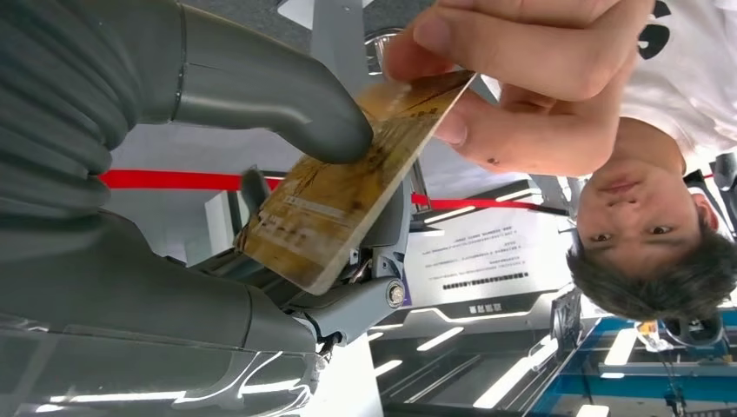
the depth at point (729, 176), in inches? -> 63.5 in
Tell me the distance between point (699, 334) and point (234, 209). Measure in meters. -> 3.708 m
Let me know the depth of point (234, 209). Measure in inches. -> 157.5 in
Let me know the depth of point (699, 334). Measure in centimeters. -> 160.5 cm
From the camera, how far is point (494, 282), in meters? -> 8.696 m
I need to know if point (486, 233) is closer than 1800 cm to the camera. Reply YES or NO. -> YES
